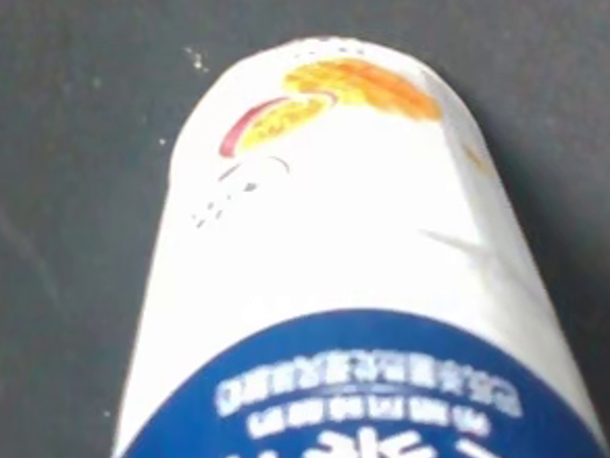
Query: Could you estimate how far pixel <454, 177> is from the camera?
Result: Estimated at 14.1 centimeters.
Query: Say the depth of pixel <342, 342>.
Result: Approximately 10.2 centimeters.
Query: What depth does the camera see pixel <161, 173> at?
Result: 20.8 centimeters or so.
